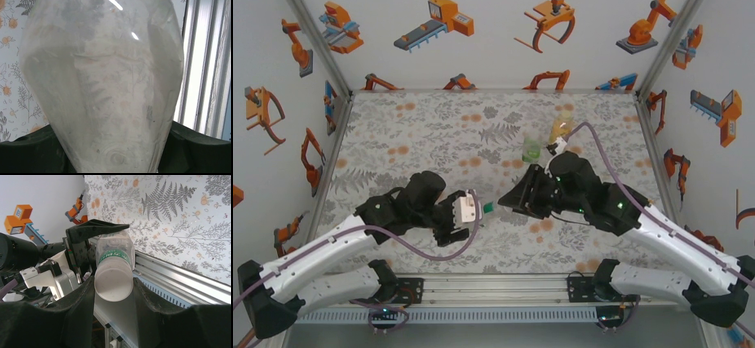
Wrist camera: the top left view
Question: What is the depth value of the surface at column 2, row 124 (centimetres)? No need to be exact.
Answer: 33 centimetres or so.

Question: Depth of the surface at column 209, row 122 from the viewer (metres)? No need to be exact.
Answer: It's roughly 0.28 metres from the lens.

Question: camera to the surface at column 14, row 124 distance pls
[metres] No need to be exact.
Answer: Its depth is about 0.32 metres.

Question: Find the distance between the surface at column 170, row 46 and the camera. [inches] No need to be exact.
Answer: The depth is 11 inches.

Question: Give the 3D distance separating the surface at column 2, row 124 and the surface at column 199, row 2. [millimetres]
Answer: approx 455 millimetres

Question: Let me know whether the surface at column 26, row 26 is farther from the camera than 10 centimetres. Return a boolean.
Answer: True

